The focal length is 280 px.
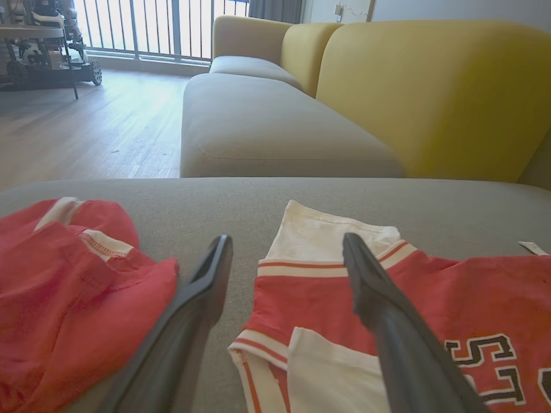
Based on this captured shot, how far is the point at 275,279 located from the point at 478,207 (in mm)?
373

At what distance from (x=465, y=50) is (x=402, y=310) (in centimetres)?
79.7

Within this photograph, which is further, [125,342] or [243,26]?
[243,26]

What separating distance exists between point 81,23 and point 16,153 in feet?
9.52

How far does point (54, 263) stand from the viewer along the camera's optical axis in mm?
202

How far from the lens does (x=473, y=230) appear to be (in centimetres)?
35.8

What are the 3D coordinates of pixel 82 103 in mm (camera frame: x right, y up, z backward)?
(-1375, 736, -2037)

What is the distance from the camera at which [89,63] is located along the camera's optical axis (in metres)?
2.49

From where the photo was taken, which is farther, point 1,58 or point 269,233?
point 1,58

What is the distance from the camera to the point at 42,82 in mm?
2260

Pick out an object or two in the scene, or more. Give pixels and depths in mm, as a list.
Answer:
- yellow backrest (434, 97): 698 mm
- white sleeve (325, 235): 311 mm

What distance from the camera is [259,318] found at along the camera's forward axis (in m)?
0.21

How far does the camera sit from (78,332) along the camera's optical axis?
0.17 m

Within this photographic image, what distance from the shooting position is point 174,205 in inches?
13.71

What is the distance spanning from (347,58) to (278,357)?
1.33 meters

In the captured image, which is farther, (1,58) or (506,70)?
(1,58)

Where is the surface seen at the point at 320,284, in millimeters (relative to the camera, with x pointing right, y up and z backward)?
(40, -68, -241)

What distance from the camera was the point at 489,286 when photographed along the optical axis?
0.26 metres
